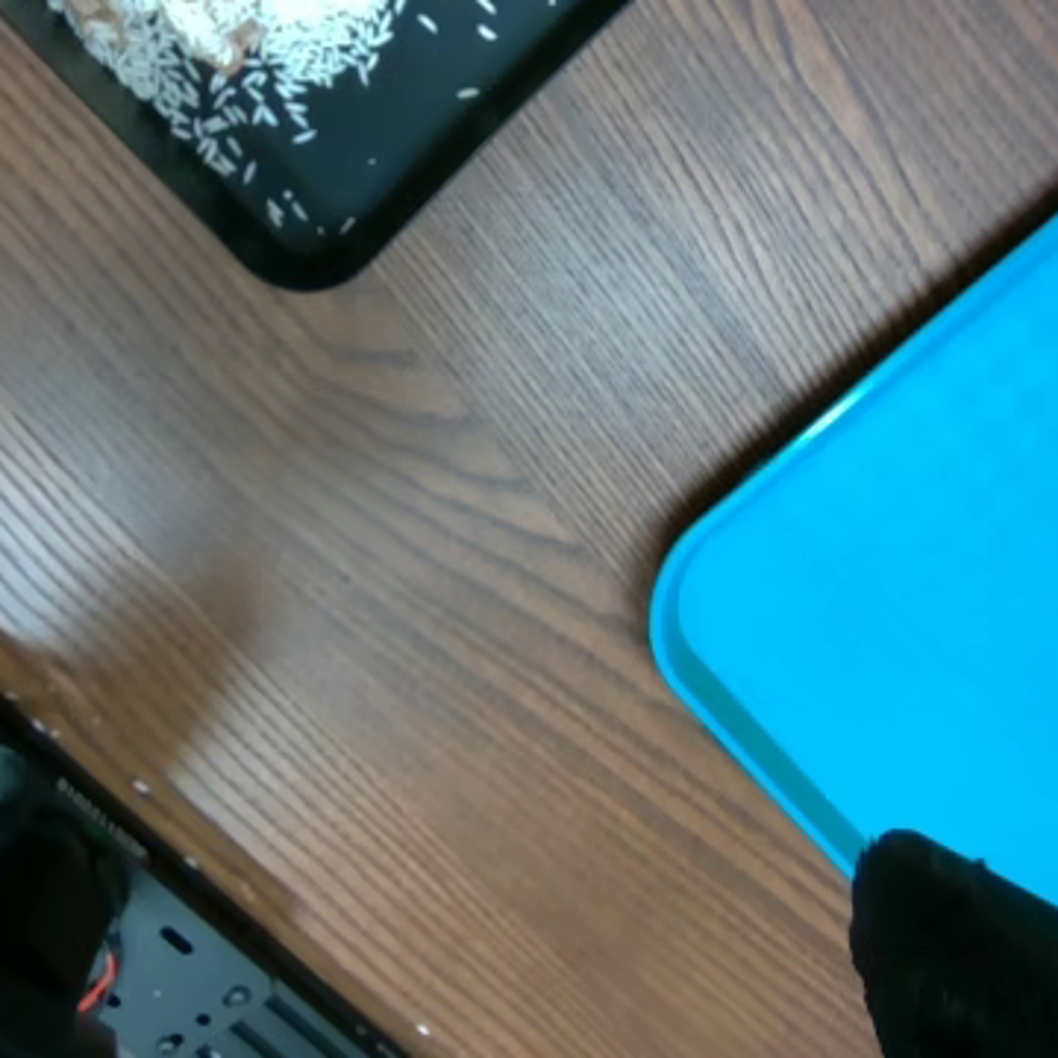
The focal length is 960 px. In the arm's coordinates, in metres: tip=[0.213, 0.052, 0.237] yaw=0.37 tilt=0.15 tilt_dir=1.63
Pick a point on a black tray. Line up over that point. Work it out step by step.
Black tray: at (398, 130)
Where the gripper would land: (374, 404)
Offset right in the image ≈ 0.007 m
Offset up in the image ≈ 0.088 m
Image right, in the arm's axes = (cos(yaw), sin(yaw)) = (cos(0.37), sin(0.37)) = (0.932, 0.362)
Image up, in the arm's axes = (-sin(yaw), cos(yaw)) = (-0.362, 0.932)
Move = offset right × image right + offset up × image up = 0.007 × (0.932, 0.362) + 0.088 × (-0.362, 0.932) = (-0.025, 0.085) m
New position = tip + move = (0.213, 0.052) + (-0.025, 0.085) = (0.188, 0.137) m
Distance to move = √((-0.025)² + 0.085²) = 0.089 m
Lined up to begin with (within 0.02 m)? 0.089 ≥ 0.02, so no
